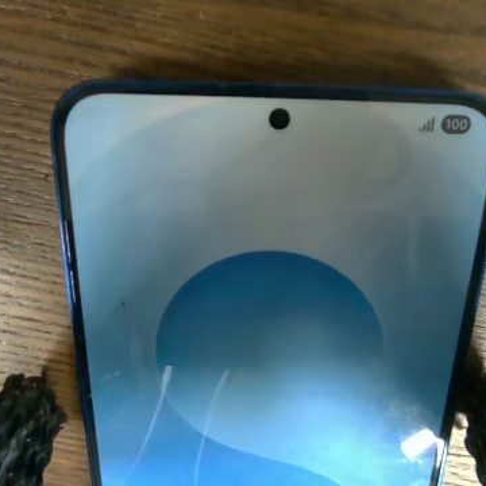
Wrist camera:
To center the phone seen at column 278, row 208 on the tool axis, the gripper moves 3 millimetres right and 44 millimetres up.
